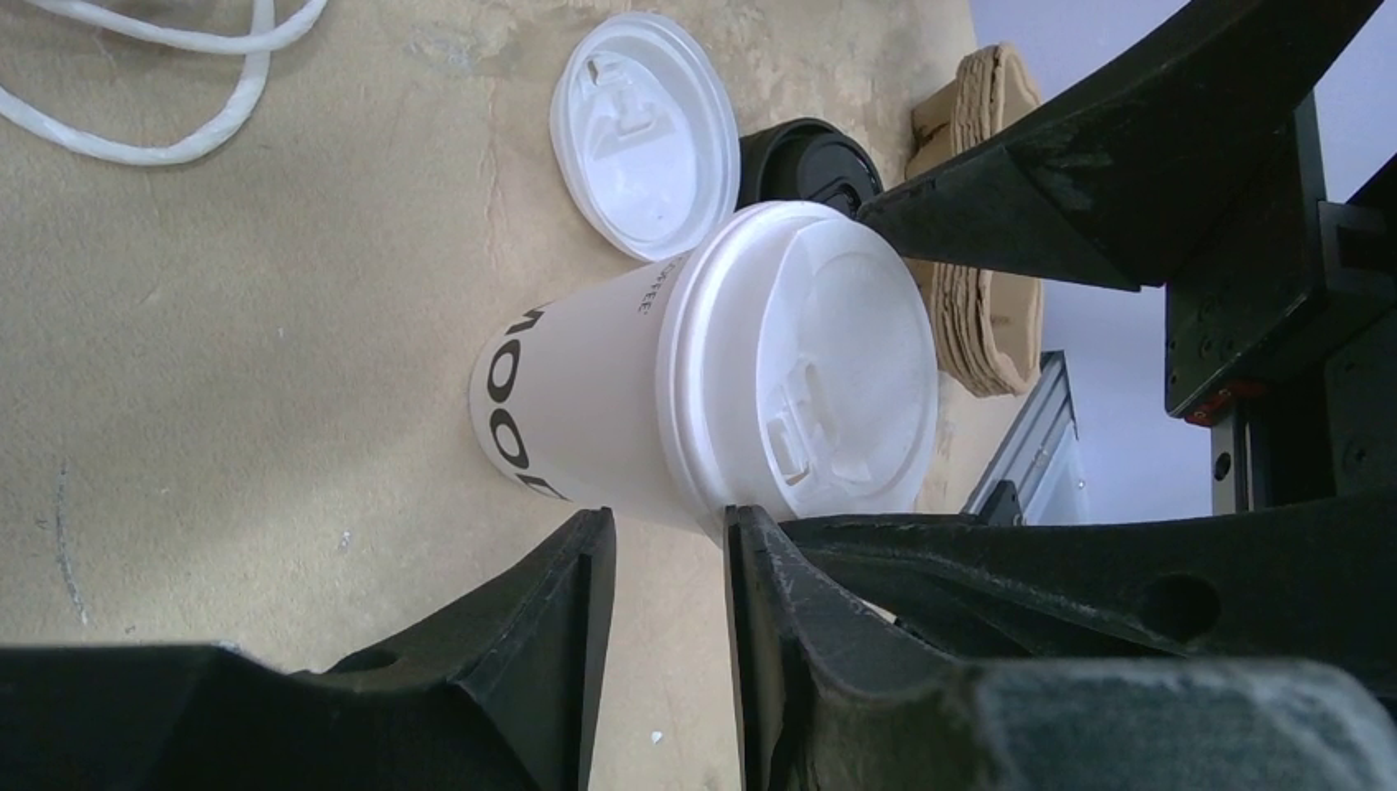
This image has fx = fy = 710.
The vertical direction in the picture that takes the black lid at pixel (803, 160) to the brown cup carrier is down.
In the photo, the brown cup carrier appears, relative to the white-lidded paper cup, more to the right.
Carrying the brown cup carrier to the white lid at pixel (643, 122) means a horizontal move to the left in the frame.
